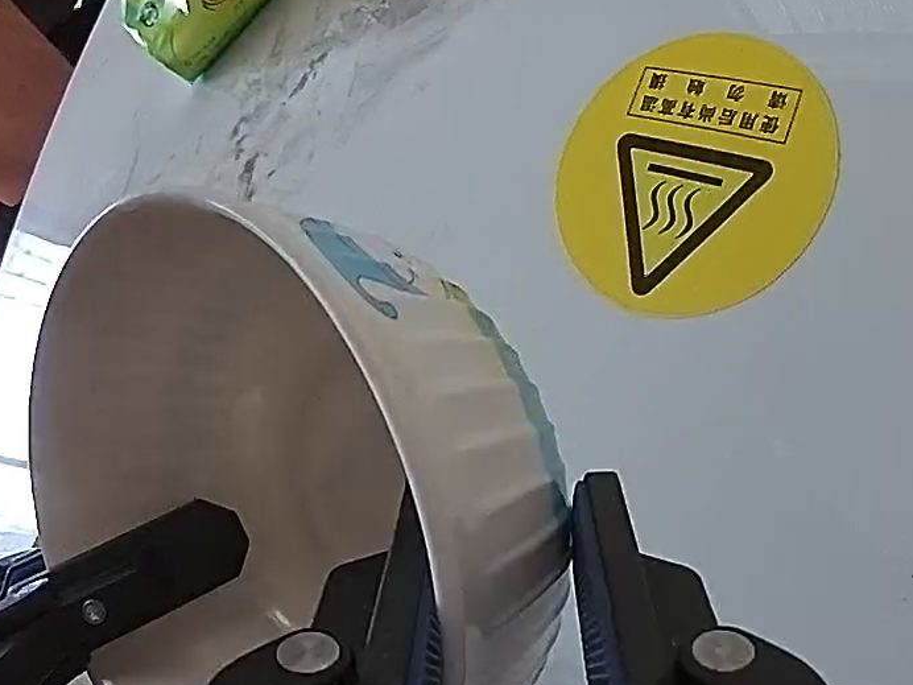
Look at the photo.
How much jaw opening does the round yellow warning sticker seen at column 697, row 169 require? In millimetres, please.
95

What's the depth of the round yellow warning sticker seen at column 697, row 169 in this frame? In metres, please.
0.244

